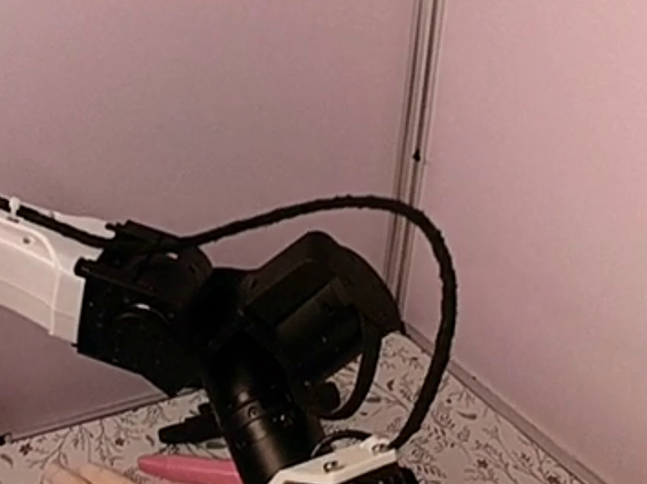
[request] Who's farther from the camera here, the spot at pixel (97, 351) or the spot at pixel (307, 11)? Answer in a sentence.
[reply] Of the spot at pixel (97, 351) and the spot at pixel (307, 11), the one sitting further away is the spot at pixel (307, 11).
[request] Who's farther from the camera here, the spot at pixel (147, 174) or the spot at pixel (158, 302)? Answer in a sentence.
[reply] Of the spot at pixel (147, 174) and the spot at pixel (158, 302), the one sitting further away is the spot at pixel (147, 174).
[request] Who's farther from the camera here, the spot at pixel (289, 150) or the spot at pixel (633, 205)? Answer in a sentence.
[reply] Of the spot at pixel (289, 150) and the spot at pixel (633, 205), the one sitting further away is the spot at pixel (289, 150).
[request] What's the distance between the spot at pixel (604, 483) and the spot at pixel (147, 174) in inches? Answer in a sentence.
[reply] A straight line from the spot at pixel (604, 483) to the spot at pixel (147, 174) would be 27.3in long.
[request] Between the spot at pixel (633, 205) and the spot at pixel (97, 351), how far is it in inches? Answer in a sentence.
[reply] The real-world distance between the spot at pixel (97, 351) and the spot at pixel (633, 205) is approximately 22.1in.
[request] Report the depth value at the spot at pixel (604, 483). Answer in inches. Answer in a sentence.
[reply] The distance from the camera to the spot at pixel (604, 483) is 27.4in.
